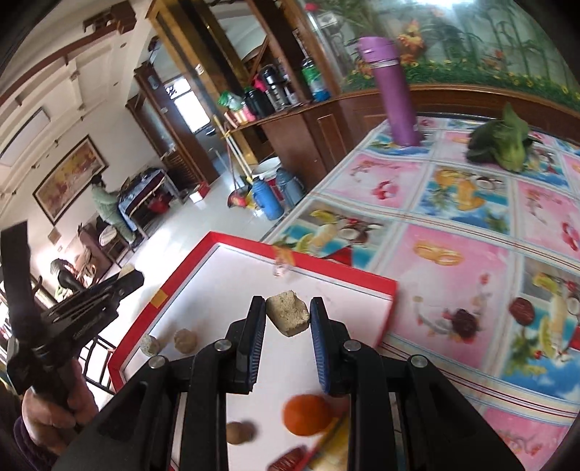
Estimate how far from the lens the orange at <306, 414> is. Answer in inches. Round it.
4 in
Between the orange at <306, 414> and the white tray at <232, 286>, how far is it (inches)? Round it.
7 in
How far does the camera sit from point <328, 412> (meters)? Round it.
0.11 m
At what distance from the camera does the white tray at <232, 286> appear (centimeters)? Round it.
26 cm
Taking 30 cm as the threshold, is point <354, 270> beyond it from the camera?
No
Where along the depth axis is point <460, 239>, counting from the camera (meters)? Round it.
0.18 m
